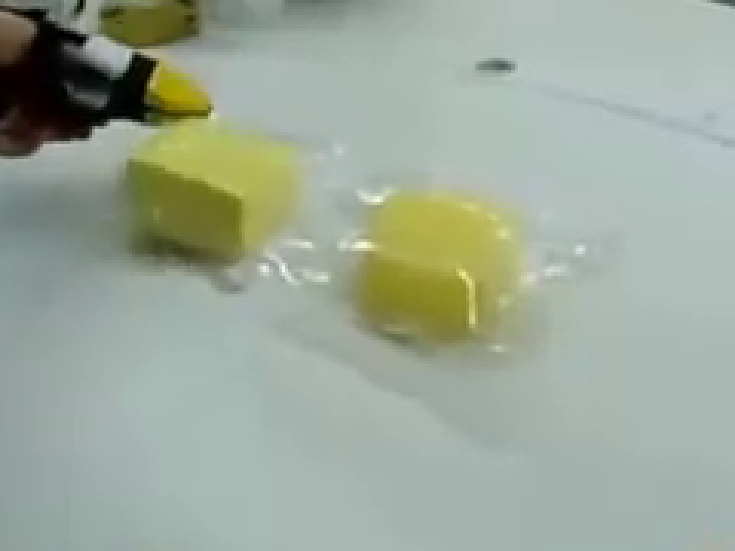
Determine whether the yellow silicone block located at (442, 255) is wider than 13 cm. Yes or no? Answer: No.
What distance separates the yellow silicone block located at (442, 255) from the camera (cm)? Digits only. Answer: 28.4
